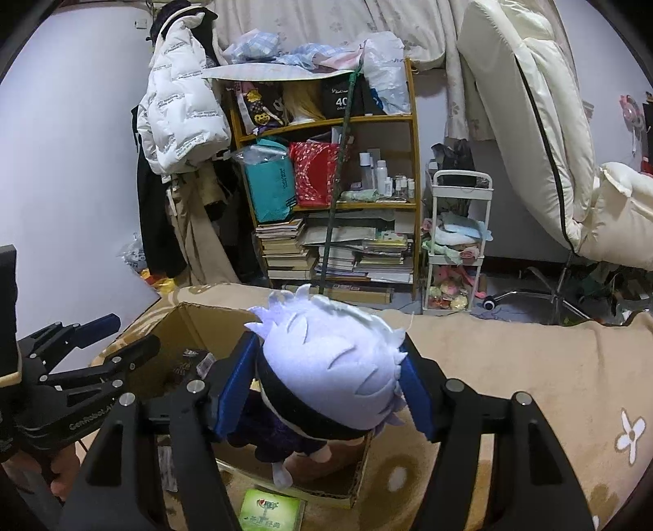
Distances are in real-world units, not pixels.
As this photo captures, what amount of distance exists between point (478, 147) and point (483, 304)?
0.670 metres

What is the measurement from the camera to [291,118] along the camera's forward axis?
857 millimetres

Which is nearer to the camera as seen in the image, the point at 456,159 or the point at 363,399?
the point at 363,399

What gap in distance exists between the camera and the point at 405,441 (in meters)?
0.210

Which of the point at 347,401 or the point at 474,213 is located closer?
the point at 347,401

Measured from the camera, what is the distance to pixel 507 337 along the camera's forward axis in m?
0.304

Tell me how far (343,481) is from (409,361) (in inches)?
7.19

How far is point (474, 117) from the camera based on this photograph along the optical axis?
2.387 feet

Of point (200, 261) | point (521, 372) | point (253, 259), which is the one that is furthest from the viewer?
point (253, 259)

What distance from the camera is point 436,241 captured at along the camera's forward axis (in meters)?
0.775

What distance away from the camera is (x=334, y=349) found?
0.308 feet

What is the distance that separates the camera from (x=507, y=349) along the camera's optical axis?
0.285m

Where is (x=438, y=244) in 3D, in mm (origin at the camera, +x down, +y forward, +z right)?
(-86, 762, 370)

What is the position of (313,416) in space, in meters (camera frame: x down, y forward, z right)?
(0.059, 0.090, -0.005)

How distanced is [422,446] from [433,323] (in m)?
0.201

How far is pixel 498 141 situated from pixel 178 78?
115.4 cm

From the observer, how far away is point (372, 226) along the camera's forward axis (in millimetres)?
1012

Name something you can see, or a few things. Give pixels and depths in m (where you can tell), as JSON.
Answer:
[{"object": "green tissue pack", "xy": [269, 511]}, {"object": "white-haired doll", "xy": [335, 368], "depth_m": 0.090}, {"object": "office chair", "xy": [551, 143]}]
